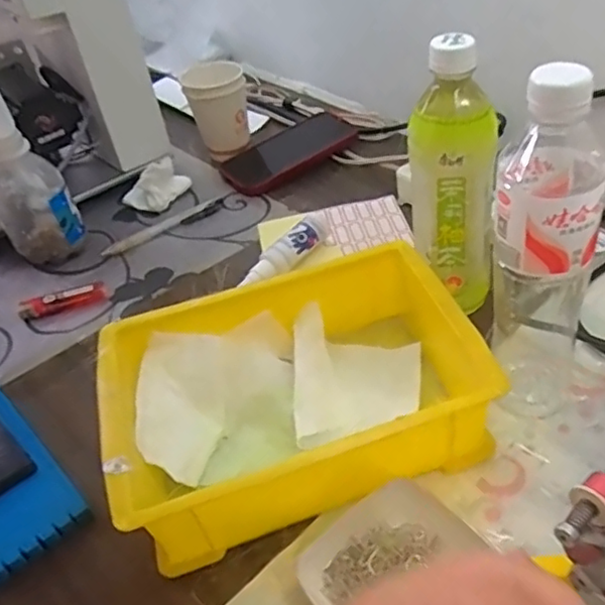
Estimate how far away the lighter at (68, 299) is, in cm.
58.8
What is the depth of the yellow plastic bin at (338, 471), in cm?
44.6
